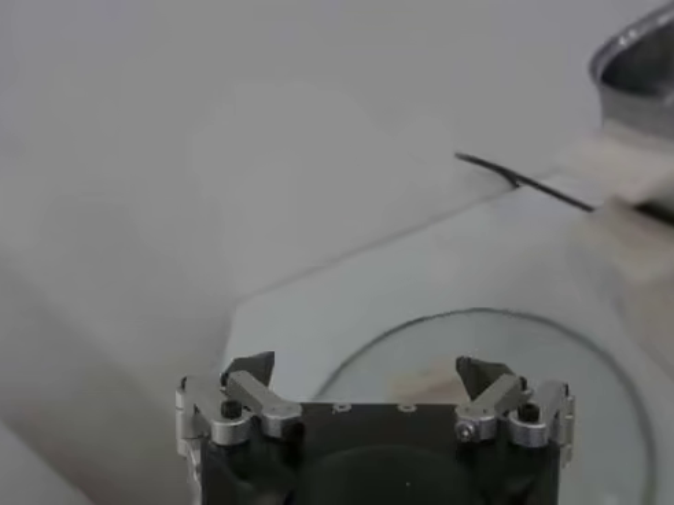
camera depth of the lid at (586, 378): 36 cm
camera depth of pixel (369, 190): 62 cm
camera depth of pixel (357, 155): 59 cm
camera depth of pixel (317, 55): 53 cm
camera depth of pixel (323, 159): 59 cm
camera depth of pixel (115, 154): 55 cm
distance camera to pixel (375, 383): 44 cm
